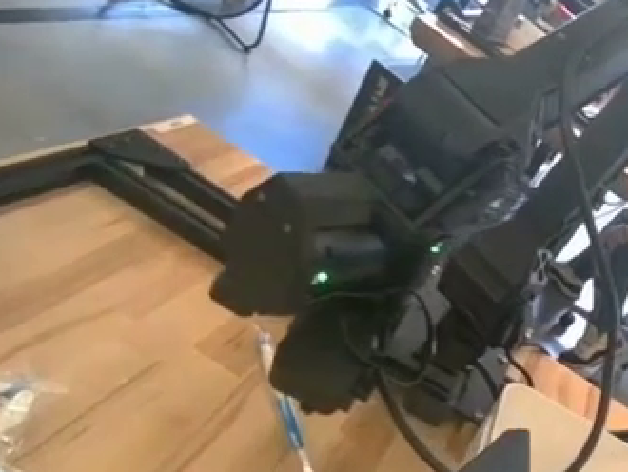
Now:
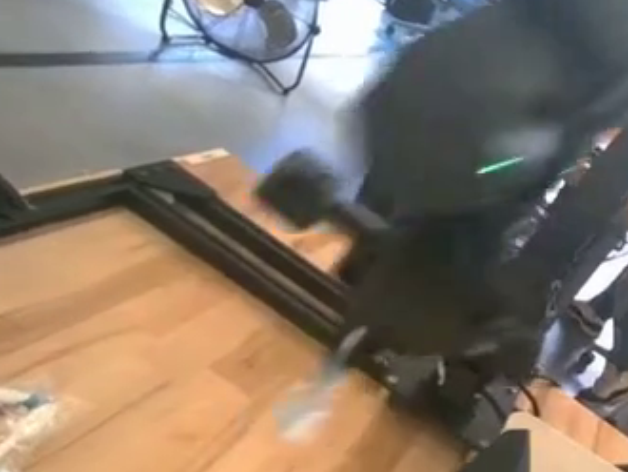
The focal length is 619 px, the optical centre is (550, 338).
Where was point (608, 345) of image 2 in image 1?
[588, 306]
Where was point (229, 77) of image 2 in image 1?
[185, 33]
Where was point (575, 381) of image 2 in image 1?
[556, 343]
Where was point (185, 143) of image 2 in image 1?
[145, 106]
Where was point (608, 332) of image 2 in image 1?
[587, 293]
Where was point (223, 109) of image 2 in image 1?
[182, 69]
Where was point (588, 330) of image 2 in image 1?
[568, 291]
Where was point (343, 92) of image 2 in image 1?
[309, 50]
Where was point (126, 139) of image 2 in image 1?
[80, 103]
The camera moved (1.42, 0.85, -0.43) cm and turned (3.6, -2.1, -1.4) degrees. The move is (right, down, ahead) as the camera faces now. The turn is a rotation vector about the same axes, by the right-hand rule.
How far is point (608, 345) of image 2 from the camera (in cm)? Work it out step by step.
Same point in image 1: (588, 306)
Lens distortion: small
With the camera's turn undone = (588, 306) rotated by (-3.6, 2.1, 1.4) degrees = (611, 346)
Disparity in x = 611 − 608 = 3 px, too small to triangulate
Estimated depth ≈ 252.6 cm
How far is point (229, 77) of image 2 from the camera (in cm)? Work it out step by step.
Same point in image 1: (185, 33)
Lens distortion: small
With the camera's turn undone = (185, 33) rotated by (-3.6, 2.1, 1.4) degrees = (231, 77)
Disparity in x = 231 − 229 = 2 px, too small to triangulate
Estimated depth ≈ 272.4 cm
